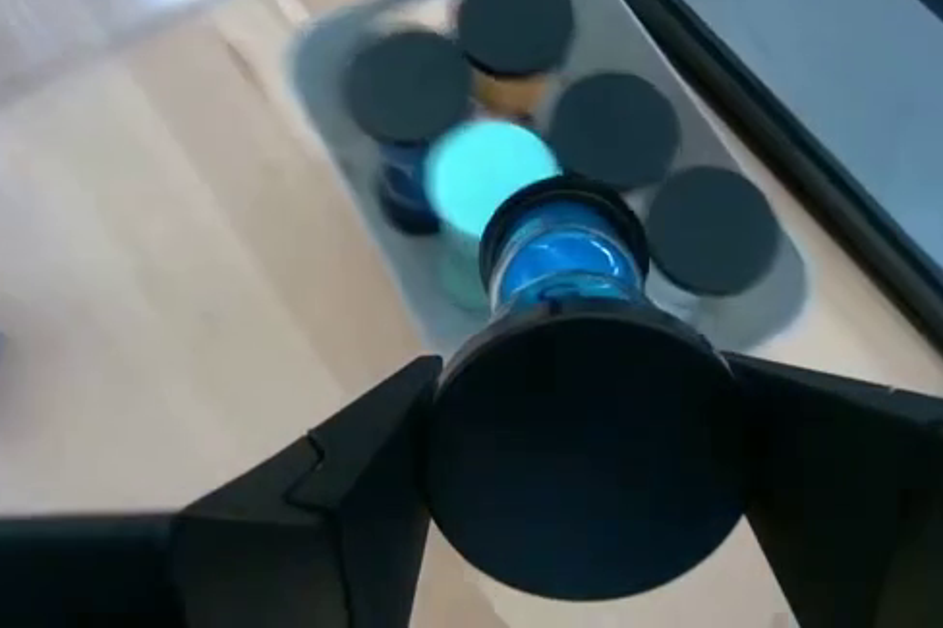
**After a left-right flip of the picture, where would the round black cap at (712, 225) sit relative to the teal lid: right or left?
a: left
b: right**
a

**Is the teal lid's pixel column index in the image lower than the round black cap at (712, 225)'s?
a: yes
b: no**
a

